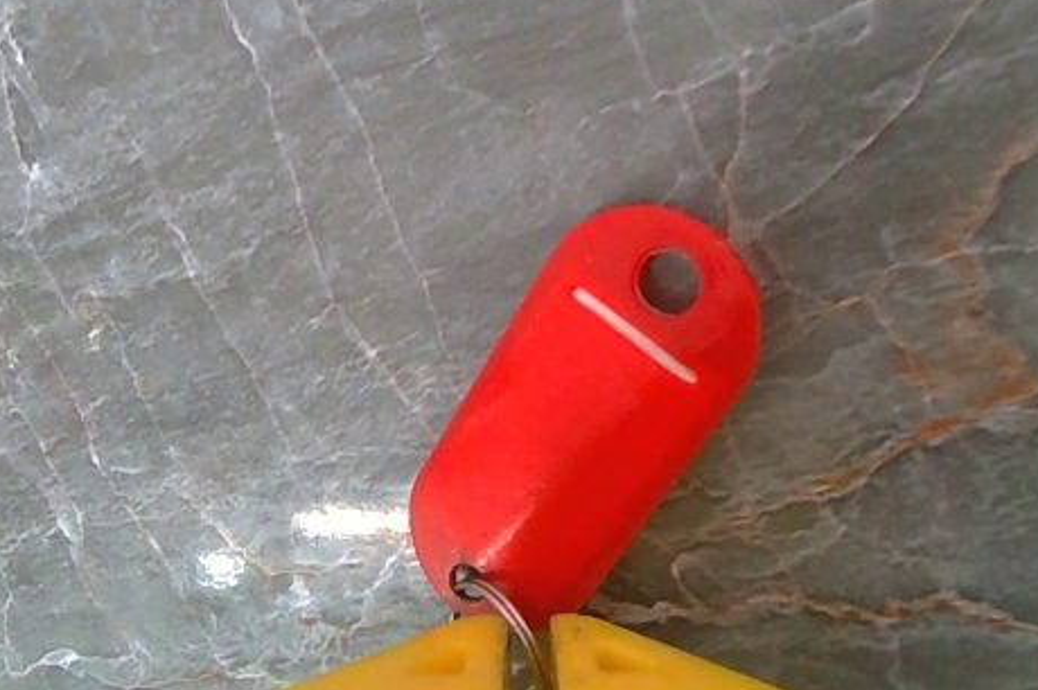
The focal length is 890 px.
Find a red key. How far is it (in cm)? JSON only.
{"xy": [587, 404], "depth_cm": 8.2}
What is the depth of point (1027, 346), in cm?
7.5
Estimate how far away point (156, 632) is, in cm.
11.5
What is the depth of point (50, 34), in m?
0.100
